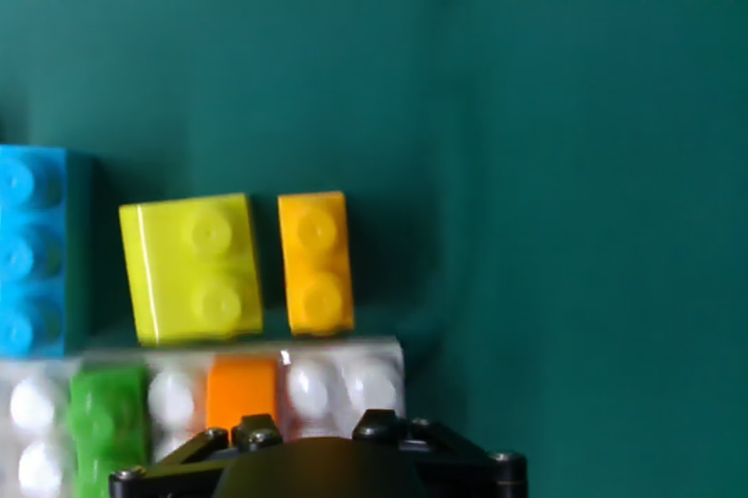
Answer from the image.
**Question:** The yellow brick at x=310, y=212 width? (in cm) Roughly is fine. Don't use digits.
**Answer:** three centimetres

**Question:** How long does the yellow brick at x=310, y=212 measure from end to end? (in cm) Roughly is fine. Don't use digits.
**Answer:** six centimetres

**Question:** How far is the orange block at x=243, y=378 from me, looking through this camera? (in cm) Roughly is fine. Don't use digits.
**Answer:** twenty-nine centimetres

